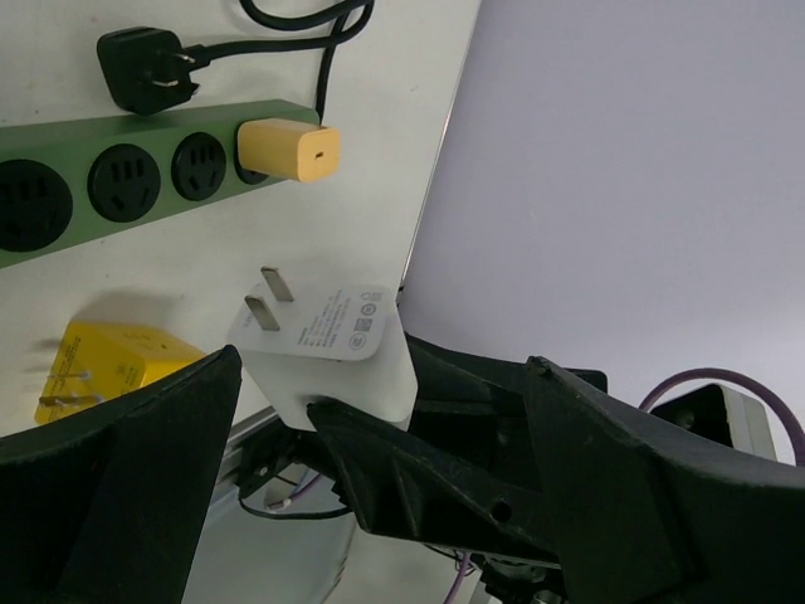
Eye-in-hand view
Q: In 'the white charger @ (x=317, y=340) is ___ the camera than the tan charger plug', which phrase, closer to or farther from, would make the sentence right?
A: closer to
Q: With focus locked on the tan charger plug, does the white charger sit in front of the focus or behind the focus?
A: in front of the focus
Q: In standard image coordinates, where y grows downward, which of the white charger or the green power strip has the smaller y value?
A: the green power strip
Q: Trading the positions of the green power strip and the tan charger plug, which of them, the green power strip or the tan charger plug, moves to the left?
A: the tan charger plug
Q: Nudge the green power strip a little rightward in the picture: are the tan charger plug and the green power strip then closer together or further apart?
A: closer together
